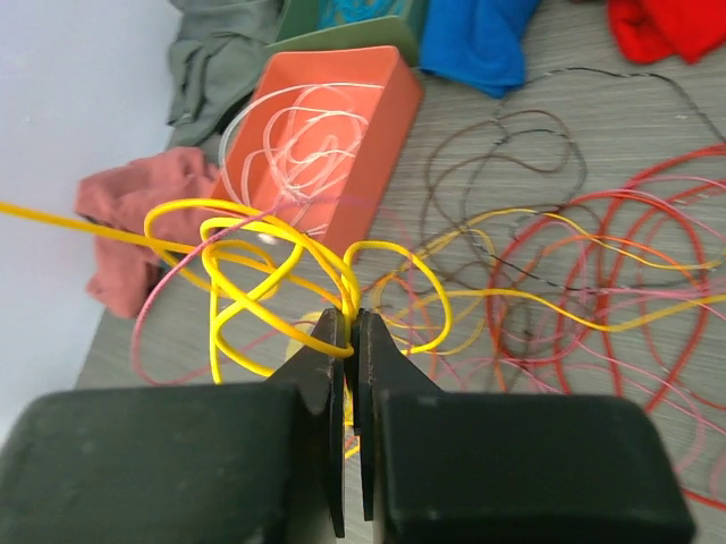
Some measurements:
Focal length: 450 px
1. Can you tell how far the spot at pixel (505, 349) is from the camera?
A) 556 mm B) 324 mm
B
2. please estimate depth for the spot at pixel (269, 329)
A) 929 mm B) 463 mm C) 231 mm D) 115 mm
B
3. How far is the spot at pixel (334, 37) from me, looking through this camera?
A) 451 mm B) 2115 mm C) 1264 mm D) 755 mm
A
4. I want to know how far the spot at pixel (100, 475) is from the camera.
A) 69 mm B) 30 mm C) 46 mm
B
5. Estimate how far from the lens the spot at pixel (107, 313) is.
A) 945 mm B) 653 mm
B
